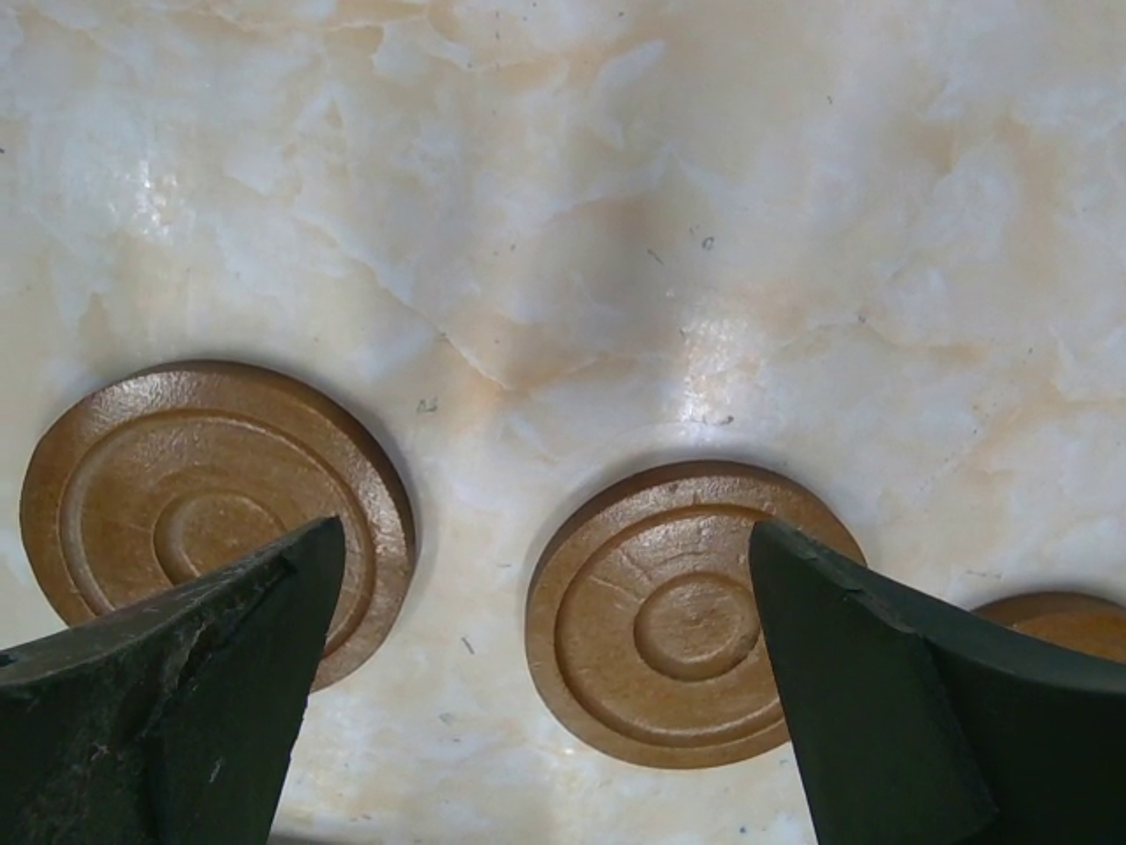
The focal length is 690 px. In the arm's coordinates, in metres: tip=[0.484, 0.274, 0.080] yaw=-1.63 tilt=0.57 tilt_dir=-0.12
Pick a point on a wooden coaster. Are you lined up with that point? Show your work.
Wooden coaster: pixel (182, 467)
Where the gripper would land: (541, 441)
Gap right in the image ≈ -0.101 m
Gap up in the image ≈ -0.004 m
Image right, in the arm's axes = (cos(yaw), sin(yaw)) = (cos(-1.63), sin(-1.63)) = (-0.059, -0.998)
Image up, in the arm's axes = (-sin(yaw), cos(yaw)) = (0.998, -0.059)
Move = gap right * image right + gap up * image up = -0.101 * (-0.059, -0.998) + (-0.004) * (0.998, -0.059) = (0.002, 0.101) m
Goal = tip + move = (0.484, 0.274) + (0.002, 0.101) = (0.486, 0.375) m
Length of the move = sqrt(0.002^2 + 0.101^2) = 0.101 m
Lined up (within 0.02 m)? 0.101 >= 0.02, so no
